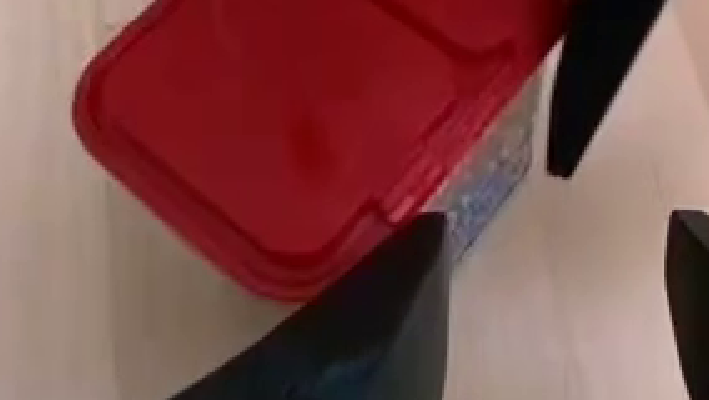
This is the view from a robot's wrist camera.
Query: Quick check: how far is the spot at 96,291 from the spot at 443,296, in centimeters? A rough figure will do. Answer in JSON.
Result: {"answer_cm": 12}
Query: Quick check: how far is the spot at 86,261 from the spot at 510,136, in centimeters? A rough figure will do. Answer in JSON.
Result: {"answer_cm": 11}
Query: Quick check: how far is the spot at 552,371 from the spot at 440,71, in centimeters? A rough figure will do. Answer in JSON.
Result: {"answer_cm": 10}
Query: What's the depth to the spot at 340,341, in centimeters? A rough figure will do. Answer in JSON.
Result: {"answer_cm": 7}
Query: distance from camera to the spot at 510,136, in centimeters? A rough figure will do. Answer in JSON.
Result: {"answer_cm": 13}
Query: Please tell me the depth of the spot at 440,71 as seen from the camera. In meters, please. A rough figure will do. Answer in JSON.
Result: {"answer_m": 0.10}
